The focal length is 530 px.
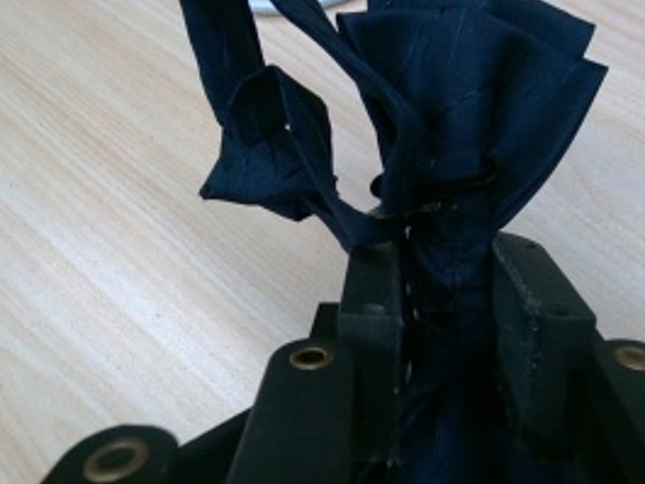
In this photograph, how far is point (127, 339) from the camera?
7.91 inches

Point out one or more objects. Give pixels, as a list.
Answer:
- bow tie [453, 98]

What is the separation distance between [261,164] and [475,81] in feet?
0.148

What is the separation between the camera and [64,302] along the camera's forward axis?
0.211 m

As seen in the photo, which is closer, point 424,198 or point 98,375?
point 424,198

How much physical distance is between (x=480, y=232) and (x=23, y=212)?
195 mm

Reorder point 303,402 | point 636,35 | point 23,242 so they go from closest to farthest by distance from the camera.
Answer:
point 303,402, point 636,35, point 23,242

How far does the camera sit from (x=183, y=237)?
205 mm

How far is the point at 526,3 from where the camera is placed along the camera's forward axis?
9.1 centimetres

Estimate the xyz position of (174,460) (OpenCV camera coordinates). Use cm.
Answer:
(-1.6, 2.4, 6.1)

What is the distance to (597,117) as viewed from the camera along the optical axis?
17.5 centimetres

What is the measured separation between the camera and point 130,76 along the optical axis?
0.228 m

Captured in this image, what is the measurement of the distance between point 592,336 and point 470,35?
54 millimetres

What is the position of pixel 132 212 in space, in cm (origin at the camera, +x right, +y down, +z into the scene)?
(-7.1, -1.1, 21.3)

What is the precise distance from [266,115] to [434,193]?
3.6 centimetres

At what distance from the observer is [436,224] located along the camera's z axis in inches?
3.83

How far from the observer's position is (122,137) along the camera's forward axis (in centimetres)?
22.2

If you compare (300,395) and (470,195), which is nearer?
(300,395)
